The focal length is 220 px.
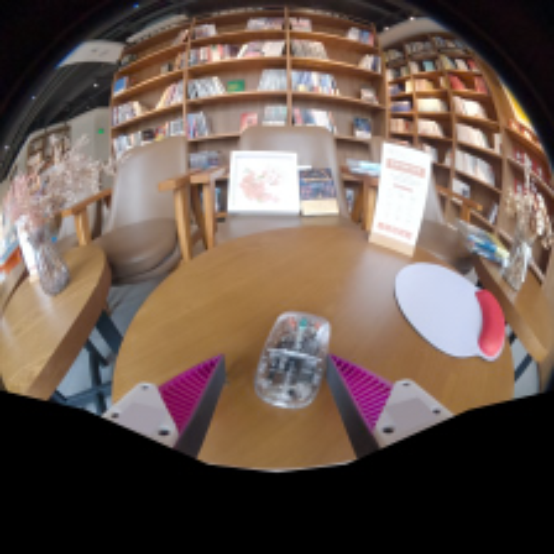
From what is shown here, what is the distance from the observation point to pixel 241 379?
0.627 ft

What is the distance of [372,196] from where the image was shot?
2.285 ft

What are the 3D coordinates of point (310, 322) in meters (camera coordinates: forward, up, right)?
(0.238, -0.052, 0.037)

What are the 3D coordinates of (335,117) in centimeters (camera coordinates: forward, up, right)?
(161.9, 153.7, 56.1)

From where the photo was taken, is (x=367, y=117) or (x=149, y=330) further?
(x=367, y=117)

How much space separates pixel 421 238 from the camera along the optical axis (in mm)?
724

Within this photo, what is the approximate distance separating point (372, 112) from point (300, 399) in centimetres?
242.2

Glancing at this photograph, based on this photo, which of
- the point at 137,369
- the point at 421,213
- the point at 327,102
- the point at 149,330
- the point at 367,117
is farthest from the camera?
the point at 367,117

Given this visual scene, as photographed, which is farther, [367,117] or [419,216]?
[367,117]

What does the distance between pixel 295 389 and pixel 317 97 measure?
2.06m

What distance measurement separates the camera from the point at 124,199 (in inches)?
33.38

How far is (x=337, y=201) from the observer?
86.6cm

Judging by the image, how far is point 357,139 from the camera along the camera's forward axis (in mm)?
1581

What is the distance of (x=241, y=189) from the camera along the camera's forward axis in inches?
33.65

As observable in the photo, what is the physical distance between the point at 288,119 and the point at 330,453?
76.76 inches

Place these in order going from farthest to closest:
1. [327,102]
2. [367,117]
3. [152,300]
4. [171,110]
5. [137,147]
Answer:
[367,117]
[327,102]
[171,110]
[137,147]
[152,300]

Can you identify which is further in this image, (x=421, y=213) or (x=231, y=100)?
(x=231, y=100)

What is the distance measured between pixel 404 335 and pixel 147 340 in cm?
31.9

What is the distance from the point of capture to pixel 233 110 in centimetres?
154.5

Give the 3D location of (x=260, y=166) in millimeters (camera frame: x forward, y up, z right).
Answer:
(851, 471, -70)

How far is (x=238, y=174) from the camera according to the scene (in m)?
0.85

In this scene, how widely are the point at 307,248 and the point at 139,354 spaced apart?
1.103 ft

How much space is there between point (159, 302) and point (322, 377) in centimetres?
23.8
